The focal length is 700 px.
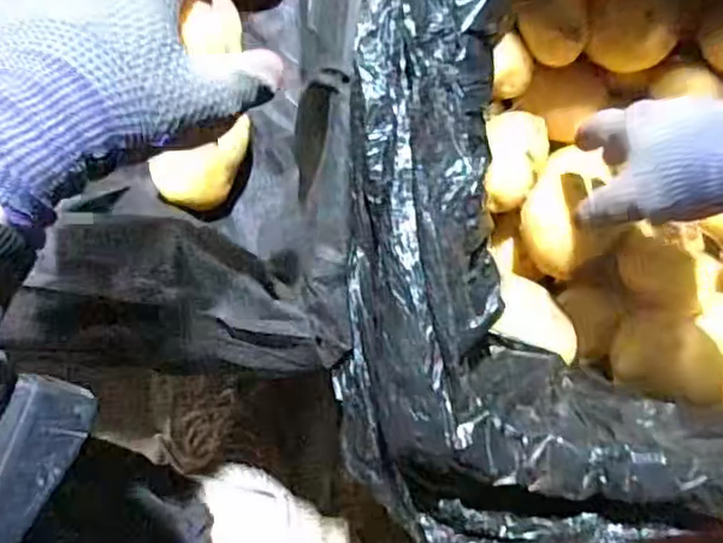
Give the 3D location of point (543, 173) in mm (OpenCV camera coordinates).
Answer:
(129, -71, 508)

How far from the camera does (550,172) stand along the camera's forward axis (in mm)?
508

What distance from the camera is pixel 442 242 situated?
308mm

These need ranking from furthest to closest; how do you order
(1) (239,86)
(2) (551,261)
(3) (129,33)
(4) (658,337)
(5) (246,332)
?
(2) (551,261) > (4) (658,337) > (5) (246,332) > (1) (239,86) > (3) (129,33)

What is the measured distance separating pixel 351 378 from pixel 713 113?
22.8cm

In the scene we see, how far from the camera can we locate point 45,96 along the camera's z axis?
0.213 meters

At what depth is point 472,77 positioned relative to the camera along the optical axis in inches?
12.34

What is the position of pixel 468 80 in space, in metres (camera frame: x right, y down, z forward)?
(0.047, -0.086, 0.313)

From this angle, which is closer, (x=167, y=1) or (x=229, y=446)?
(x=167, y=1)

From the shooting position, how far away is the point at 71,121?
21.7 cm

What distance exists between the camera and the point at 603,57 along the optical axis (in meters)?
0.519

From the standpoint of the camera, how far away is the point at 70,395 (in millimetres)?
234

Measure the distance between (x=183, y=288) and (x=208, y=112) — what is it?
113 mm

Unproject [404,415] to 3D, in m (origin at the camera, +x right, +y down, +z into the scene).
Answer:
(0.019, 0.064, 0.321)

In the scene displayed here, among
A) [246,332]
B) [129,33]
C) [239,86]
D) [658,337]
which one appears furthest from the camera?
[658,337]

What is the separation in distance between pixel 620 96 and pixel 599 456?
0.322 meters

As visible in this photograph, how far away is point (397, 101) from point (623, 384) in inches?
10.78

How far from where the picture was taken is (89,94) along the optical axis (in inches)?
8.73

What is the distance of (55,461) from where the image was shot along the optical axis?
231 millimetres

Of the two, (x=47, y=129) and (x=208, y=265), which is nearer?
(x=47, y=129)

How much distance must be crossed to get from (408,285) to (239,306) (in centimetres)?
8.4

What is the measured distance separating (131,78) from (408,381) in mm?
172

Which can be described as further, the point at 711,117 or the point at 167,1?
the point at 711,117
